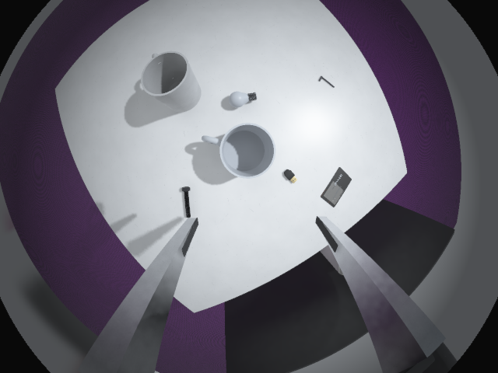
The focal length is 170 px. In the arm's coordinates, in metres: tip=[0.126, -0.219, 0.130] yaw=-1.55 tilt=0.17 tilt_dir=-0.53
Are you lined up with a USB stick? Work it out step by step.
USB stick: at (290, 176)
Going straight down, the gripper lands at: (240, 177)
Error right in the image: about 0.101 m
Error up in the image: about 0.003 m
Image right, in the arm's axes = (cos(yaw), sin(yaw)) = (cos(-1.55), sin(-1.55)) = (0.021, -1.000)
Image up, in the arm's axes = (-sin(yaw), cos(yaw)) = (1.000, 0.021)
Move = error right * image right + error up * image up = 0.101 * (0.021, -1.000) + 0.003 * (1.000, 0.021) = (0.005, -0.101) m
Goal = tip + move = (0.126, -0.219) + (0.005, -0.101) = (0.131, -0.320) m
Length of the move = sqrt(0.005^2 + (-0.101)^2) = 0.101 m
Lined up (within 0.02 m)? 0.101 >= 0.02, so no
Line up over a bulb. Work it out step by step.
Bulb: at (241, 99)
Going straight down, the gripper lands at: (240, 177)
Error right in the image: about -0.001 m
Error up in the image: about 0.149 m
Image right, in the arm's axes = (cos(yaw), sin(yaw)) = (cos(-1.55), sin(-1.55)) = (0.021, -1.000)
Image up, in the arm's axes = (-sin(yaw), cos(yaw)) = (1.000, 0.021)
Move = error right * image right + error up * image up = -0.001 * (0.021, -1.000) + 0.149 * (1.000, 0.021) = (0.149, 0.004) m
Goal = tip + move = (0.126, -0.219) + (0.149, 0.004) = (0.275, -0.215) m
Length of the move = sqrt(0.149^2 + 0.004^2) = 0.149 m
Lined up already (within 0.02 m)? 0.149 >= 0.02, so no
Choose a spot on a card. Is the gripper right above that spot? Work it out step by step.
Card: at (336, 187)
Going straight down, the gripper lands at: (240, 177)
Error right in the image: about 0.226 m
Error up in the image: about -0.026 m
Image right, in the arm's axes = (cos(yaw), sin(yaw)) = (cos(-1.55), sin(-1.55)) = (0.021, -1.000)
Image up, in the arm's axes = (-sin(yaw), cos(yaw)) = (1.000, 0.021)
Move = error right * image right + error up * image up = 0.226 * (0.021, -1.000) + (-0.026) * (1.000, 0.021) = (-0.021, -0.227) m
Goal = tip + move = (0.126, -0.219) + (-0.021, -0.227) = (0.105, -0.446) m
Length of the move = sqrt((-0.021)^2 + (-0.227)^2) = 0.228 m
Lined up (within 0.02 m)? 0.228 >= 0.02, so no
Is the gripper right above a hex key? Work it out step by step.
Hex key: at (326, 81)
Going straight down, the gripper lands at: (240, 177)
Error right in the image: about 0.195 m
Error up in the image: about 0.225 m
Image right, in the arm's axes = (cos(yaw), sin(yaw)) = (cos(-1.55), sin(-1.55)) = (0.021, -1.000)
Image up, in the arm's axes = (-sin(yaw), cos(yaw)) = (1.000, 0.021)
Move = error right * image right + error up * image up = 0.195 * (0.021, -1.000) + 0.225 * (1.000, 0.021) = (0.229, -0.190) m
Goal = tip + move = (0.126, -0.219) + (0.229, -0.190) = (0.355, -0.409) m
Length of the move = sqrt(0.229^2 + (-0.190)^2) = 0.298 m
Lined up (within 0.02 m)? 0.298 >= 0.02, so no
